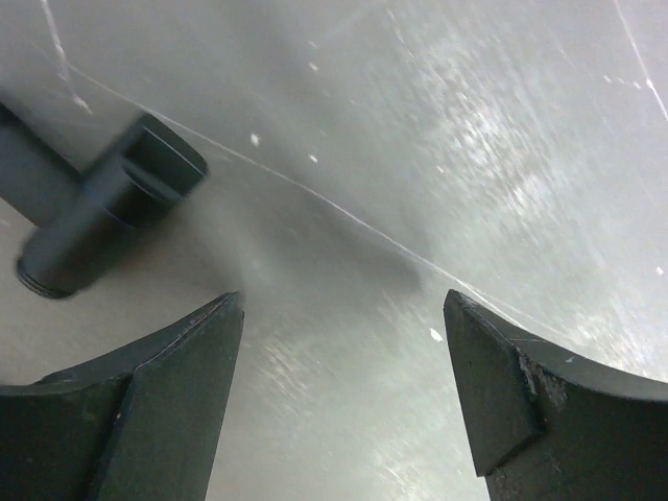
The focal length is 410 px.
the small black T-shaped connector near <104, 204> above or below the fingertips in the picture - above
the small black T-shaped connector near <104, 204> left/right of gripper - left
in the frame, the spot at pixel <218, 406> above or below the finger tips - below
